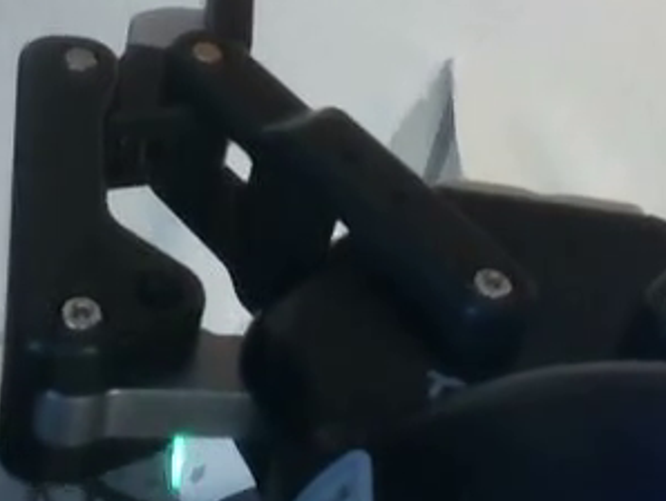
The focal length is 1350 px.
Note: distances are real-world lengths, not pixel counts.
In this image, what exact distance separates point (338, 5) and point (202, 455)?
25.7cm

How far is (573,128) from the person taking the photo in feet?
2.209

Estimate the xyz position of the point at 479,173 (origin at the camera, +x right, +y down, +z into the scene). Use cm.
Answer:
(7.5, -3.9, 69.4)

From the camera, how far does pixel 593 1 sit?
0.616m

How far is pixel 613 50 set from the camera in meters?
0.637

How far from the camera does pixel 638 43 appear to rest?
633 millimetres

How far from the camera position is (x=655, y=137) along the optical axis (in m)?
0.677

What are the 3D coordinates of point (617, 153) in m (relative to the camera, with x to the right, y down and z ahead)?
(0.142, -0.049, 0.685)

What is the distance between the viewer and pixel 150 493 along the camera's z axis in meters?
0.935

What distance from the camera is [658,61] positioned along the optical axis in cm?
64.1

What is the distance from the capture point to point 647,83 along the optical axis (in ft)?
2.138

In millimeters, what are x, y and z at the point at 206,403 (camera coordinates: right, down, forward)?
(-14, 17, 150)

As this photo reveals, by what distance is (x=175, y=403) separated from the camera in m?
0.149

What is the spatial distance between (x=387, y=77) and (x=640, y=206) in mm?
159
